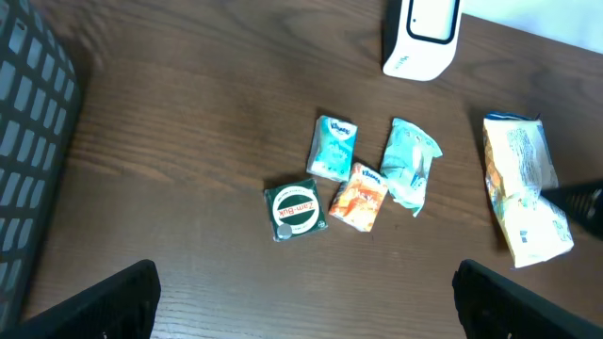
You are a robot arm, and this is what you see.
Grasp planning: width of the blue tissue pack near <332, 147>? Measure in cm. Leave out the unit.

5.3

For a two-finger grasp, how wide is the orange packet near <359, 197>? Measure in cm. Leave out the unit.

5.5

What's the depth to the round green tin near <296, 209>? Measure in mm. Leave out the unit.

362

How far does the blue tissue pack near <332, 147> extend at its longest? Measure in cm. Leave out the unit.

7.7

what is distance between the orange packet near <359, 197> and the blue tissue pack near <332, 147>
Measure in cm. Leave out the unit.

7.0

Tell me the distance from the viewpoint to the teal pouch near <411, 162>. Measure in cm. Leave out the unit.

39.2

